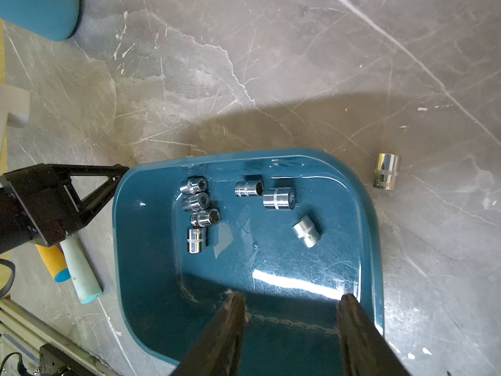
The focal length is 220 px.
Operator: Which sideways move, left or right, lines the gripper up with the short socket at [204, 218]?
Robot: left
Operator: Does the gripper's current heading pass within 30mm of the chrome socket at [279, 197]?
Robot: yes
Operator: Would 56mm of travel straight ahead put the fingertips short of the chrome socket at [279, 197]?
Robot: yes
